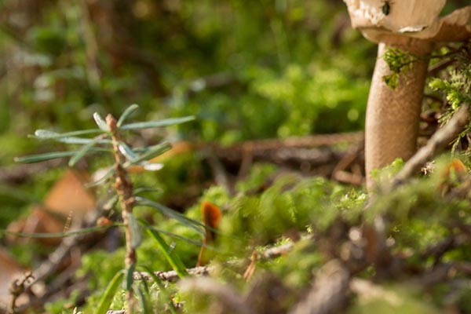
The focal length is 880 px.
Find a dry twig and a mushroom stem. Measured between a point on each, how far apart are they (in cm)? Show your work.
Dry twig: pixel (433, 145), depth ≈ 25.8 cm
Mushroom stem: pixel (395, 107), depth ≈ 33.9 cm
Difference across the image ≈ 1.6 cm
Depth difference = 33.9 - 25.8 = 8.1 cm
Distance = √(difference across the image² + depth difference²) = √(1.6² + 8.1²) = 8.3 cm
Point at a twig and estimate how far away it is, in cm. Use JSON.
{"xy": [123, 199], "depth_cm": 28.4}
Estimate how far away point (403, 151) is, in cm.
33.9
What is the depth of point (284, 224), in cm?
27.2
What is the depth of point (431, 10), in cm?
31.1
